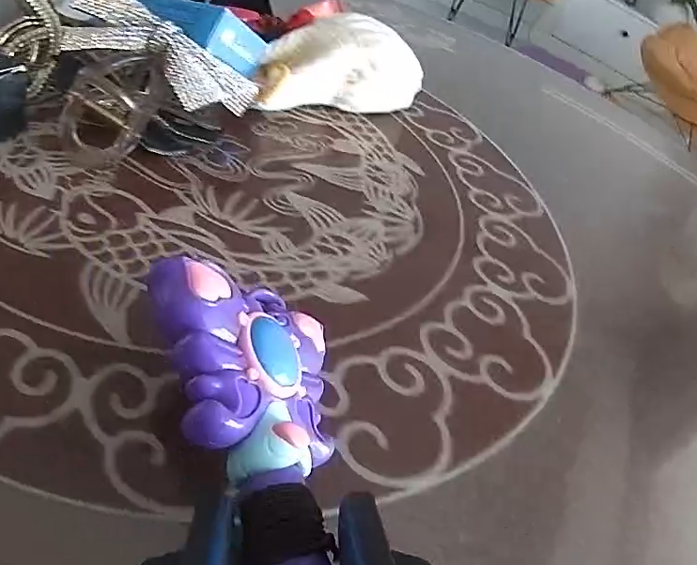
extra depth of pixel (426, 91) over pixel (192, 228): 153 mm
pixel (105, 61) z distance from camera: 200 mm
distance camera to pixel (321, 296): 198 mm
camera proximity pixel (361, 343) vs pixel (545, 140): pixel (361, 343)
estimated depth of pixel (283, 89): 263 mm
